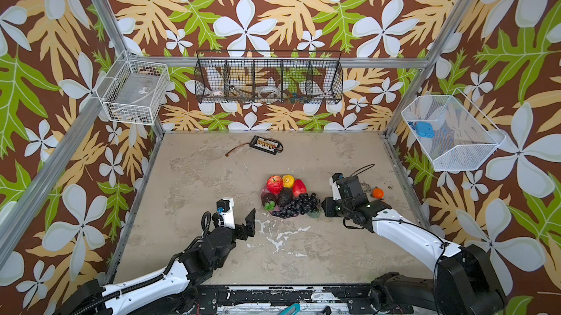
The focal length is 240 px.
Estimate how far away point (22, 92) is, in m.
0.532
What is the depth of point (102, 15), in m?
0.794
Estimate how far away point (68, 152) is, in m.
0.631
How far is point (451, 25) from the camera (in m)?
0.827
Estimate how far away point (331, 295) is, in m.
0.770
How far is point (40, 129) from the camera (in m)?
0.585
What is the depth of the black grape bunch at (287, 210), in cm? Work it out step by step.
Real size ≈ 10.0 cm
Edge pixels: (274, 210), (300, 210)
Size in pixels = 300 - 274 = 26 px
Distance = focal length × real size / size in pixels = 240 × 10.0 / 26 = 92.3 cm
